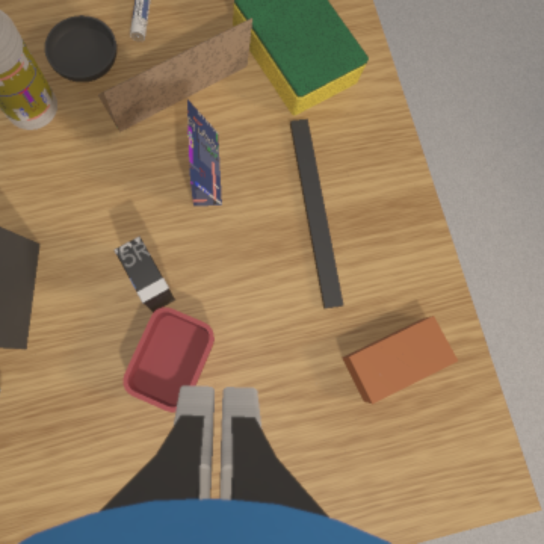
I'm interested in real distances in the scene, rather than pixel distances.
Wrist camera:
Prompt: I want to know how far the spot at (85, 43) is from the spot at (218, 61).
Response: Roughly 13.3 centimeters.

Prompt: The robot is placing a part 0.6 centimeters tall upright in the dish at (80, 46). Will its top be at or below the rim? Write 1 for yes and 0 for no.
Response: 1

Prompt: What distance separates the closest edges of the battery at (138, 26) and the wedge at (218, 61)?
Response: Roughly 2.7 centimeters.

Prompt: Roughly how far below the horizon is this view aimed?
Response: Roughly 76 degrees.

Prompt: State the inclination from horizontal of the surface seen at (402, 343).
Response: Roughly 1 degree.

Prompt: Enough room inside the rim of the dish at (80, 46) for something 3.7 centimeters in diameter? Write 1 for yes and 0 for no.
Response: 1

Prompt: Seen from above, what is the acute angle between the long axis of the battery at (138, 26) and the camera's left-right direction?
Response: Roughly 86 degrees.

